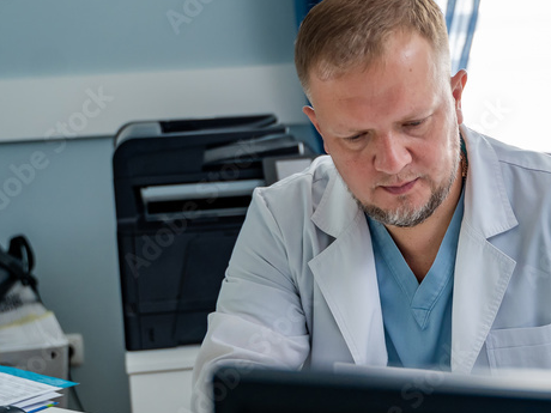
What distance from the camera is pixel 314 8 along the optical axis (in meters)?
1.48

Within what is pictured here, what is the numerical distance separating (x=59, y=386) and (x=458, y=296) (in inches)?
27.0

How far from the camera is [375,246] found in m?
1.56

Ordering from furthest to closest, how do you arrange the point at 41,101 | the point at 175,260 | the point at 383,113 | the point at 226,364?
the point at 41,101
the point at 175,260
the point at 383,113
the point at 226,364

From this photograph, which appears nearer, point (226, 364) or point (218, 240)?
point (226, 364)

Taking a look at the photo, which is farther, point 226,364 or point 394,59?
point 394,59

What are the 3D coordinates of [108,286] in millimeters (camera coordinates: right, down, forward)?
(-544, 261, 3123)

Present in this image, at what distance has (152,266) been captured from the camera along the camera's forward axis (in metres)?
2.39

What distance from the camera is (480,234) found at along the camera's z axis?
1.46 meters

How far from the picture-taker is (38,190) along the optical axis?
10.1 ft

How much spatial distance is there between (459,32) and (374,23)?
5.44 ft

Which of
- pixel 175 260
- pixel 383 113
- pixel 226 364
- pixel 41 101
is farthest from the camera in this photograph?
pixel 41 101

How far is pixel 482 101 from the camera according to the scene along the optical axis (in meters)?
3.10

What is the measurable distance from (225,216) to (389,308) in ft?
3.11

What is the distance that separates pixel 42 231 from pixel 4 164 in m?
0.24

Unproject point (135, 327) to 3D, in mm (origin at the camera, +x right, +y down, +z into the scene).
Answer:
(-353, 306, 2425)

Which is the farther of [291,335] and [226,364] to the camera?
[291,335]

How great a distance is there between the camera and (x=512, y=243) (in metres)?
1.48

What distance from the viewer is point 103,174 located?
3.09 m

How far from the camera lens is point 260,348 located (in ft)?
4.84

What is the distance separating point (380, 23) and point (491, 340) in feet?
1.66

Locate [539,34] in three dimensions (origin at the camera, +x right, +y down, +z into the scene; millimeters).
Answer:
(858, -560, 3065)

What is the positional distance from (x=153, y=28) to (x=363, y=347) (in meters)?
1.81
